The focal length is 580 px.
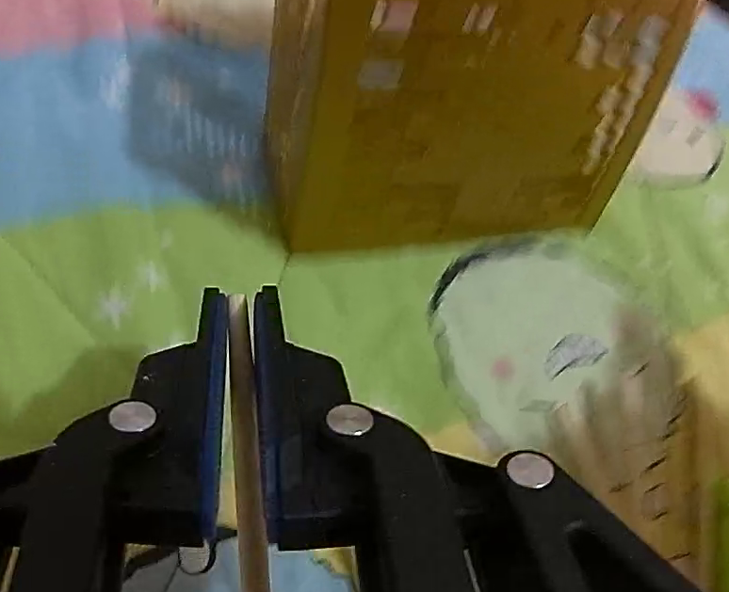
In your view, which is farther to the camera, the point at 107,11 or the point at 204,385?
the point at 107,11

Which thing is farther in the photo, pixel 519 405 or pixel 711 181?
pixel 711 181

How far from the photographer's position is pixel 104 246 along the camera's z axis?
206 millimetres

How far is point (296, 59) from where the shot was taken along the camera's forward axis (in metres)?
0.183

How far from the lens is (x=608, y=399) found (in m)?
0.217

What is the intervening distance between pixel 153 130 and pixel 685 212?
0.280 m

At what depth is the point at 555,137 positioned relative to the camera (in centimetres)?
21.0

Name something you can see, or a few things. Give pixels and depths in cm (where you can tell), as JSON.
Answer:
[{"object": "yellow perforated utensil holder", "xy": [464, 36], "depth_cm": 16.1}, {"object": "wooden chopstick", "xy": [253, 554]}]

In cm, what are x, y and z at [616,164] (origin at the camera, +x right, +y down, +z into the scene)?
(11.4, -5.1, 23.7)

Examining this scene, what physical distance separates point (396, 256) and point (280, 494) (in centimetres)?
17.0

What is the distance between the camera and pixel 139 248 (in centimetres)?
20.9

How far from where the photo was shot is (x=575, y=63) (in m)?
0.182

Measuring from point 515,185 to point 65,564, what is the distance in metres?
0.210

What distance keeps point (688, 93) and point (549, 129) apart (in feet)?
0.773

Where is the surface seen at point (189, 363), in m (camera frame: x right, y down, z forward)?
(-0.027, 0.011, 0.088)

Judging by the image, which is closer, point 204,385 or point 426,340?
point 204,385

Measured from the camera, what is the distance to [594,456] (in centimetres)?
20.3

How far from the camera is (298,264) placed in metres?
0.223
